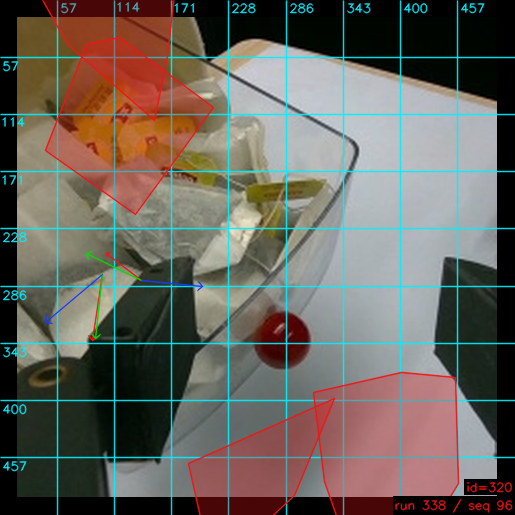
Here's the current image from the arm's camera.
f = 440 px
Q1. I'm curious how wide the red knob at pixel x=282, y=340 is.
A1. That'd be about 0.7 inches.

